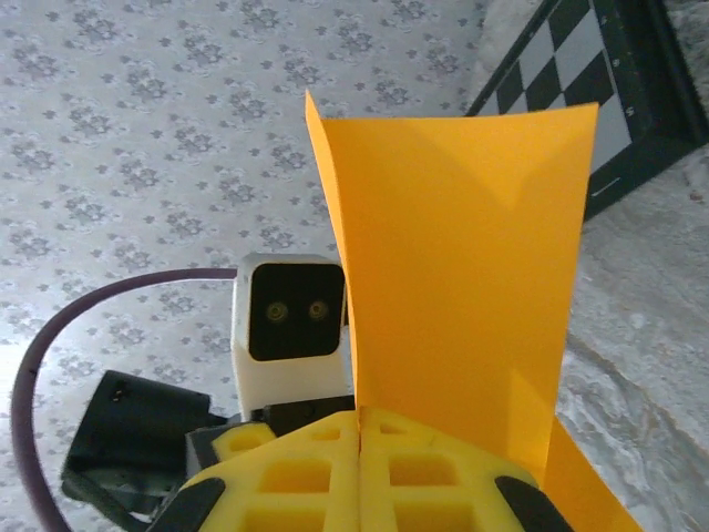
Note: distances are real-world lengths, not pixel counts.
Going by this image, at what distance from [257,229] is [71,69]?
29.8 cm

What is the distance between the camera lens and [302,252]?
24.32 inches

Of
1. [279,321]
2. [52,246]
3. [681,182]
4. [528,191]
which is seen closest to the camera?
[528,191]

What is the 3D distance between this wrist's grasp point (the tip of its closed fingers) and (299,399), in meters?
0.09

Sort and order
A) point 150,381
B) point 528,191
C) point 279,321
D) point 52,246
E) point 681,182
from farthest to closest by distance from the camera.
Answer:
point 52,246, point 681,182, point 150,381, point 279,321, point 528,191

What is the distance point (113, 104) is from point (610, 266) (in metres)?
0.58

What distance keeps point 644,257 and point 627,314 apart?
0.04 metres

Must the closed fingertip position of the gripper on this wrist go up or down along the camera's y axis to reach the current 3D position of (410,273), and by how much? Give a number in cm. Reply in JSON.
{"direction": "up", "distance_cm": 3.4}

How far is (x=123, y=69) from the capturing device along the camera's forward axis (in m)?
0.54

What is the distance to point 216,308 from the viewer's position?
0.60m

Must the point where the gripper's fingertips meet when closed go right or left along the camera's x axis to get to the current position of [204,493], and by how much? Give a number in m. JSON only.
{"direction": "left", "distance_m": 0.022}

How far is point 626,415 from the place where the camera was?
0.28 m

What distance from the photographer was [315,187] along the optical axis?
1.989 feet

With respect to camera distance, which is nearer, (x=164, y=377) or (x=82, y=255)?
(x=82, y=255)

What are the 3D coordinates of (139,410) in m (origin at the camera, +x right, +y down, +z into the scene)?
(-0.108, 0.072, 0.213)

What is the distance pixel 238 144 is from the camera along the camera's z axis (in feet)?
1.91

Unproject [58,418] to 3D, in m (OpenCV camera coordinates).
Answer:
(-0.388, 0.198, 0.557)

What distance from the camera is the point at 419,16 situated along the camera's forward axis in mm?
586

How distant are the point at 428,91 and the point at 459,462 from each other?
0.61 meters

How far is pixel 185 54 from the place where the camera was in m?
0.55

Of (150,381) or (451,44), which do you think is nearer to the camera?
(150,381)

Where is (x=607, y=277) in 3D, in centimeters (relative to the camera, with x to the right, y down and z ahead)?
(18.0, 0.8, 30.8)

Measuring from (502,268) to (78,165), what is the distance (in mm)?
585

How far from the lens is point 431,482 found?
7.2 cm

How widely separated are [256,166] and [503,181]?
1.764 feet

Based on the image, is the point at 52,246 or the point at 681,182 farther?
the point at 52,246

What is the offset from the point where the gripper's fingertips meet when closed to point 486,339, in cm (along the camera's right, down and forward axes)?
(3.0, -1.8, 0.9)
